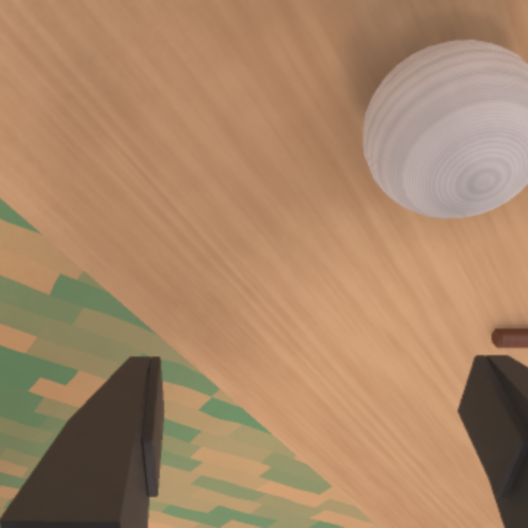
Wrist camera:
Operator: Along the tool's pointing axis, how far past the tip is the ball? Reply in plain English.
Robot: Moving straight along its axis, the tool tip reaches the level of the ball after 2.3 cm.
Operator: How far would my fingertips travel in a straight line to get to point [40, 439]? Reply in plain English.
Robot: Distance from the fingertips to point [40, 439]: 17.3 cm.
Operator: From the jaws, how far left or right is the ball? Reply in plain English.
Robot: The side offset from the fingertips to the ball works out to 2.7 cm to the right.
